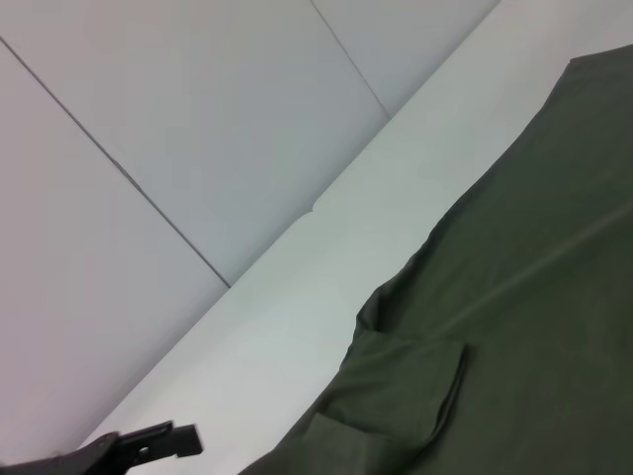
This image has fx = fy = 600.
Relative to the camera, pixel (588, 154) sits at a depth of 50.8 centimeters.
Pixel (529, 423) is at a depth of 33.2 centimeters.
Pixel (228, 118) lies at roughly 85.0 centimeters from the camera.
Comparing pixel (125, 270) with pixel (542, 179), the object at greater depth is pixel (125, 270).
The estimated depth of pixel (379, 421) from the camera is 40.3 centimeters.
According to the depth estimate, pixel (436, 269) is 51.5 centimeters from the camera.
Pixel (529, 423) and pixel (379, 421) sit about 10.6 centimeters from each other.
